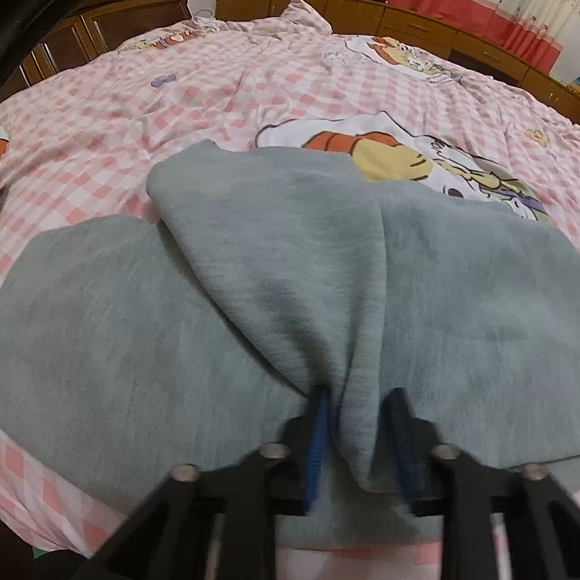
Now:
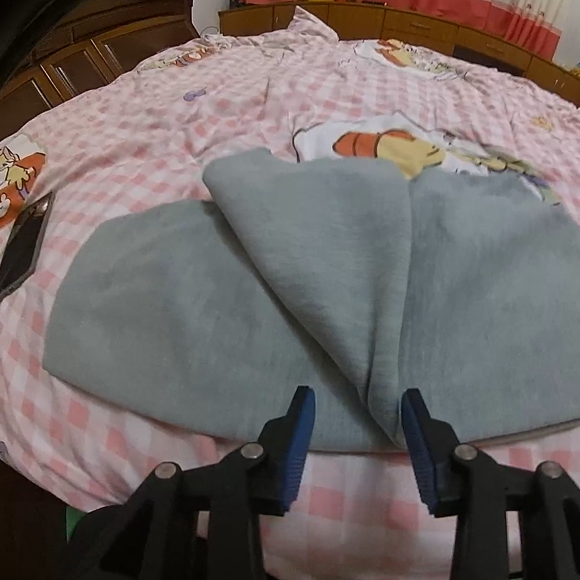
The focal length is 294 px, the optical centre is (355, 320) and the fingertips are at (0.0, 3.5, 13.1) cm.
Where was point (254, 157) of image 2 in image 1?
[205, 155]
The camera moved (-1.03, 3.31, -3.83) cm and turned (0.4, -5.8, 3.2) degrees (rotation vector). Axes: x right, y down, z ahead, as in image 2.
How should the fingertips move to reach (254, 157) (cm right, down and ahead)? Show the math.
In image 1: (205, 155)
Lens distortion: too large to triangulate
Depth by eye ~ 18.8 cm
Right of the camera ~ -7.6 cm
Down from the camera ~ -12.3 cm
Offset = (right, down, depth) - fingertips = (-7.6, -12.3, 18.8) - (0.0, 3.5, 13.1) = (-7.6, -15.8, 5.7) cm
Would the fingertips close on that exact spot? no
